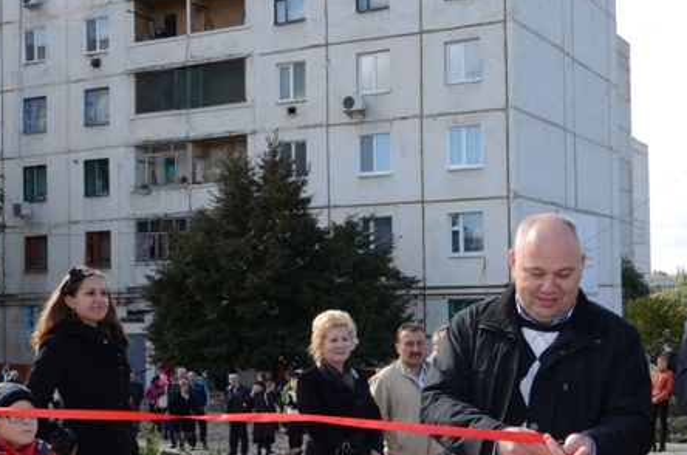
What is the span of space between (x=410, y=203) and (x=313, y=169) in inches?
147

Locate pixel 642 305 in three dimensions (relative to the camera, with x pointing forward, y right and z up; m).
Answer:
(41.84, 11.35, -2.96)

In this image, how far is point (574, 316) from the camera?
4.04m

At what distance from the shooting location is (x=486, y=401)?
407 cm

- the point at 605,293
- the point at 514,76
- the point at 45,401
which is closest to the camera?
the point at 45,401

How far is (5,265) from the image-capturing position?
43679 mm

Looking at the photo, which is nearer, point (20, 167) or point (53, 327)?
point (53, 327)

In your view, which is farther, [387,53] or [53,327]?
[387,53]

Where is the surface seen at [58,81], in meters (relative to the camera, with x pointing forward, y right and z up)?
(41.93, -10.58, 5.41)

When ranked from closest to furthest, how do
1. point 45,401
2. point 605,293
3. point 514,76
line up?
point 45,401 → point 514,76 → point 605,293

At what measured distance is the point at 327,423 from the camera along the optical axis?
6871mm

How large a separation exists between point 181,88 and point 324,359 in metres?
33.4

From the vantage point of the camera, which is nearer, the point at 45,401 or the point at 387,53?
the point at 45,401

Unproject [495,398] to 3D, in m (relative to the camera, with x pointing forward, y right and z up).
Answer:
(4.05, 0.56, -0.63)

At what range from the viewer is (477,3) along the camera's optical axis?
34056 millimetres

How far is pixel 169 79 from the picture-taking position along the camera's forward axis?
39783 mm

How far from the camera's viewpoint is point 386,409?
8392 mm

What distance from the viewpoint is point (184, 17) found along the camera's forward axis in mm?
40737

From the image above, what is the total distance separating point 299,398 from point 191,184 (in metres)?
32.7

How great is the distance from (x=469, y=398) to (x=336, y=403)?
2991mm

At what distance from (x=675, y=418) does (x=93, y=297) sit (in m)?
21.4

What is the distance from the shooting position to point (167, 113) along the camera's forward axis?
39611 mm

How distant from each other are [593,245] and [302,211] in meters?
10.8
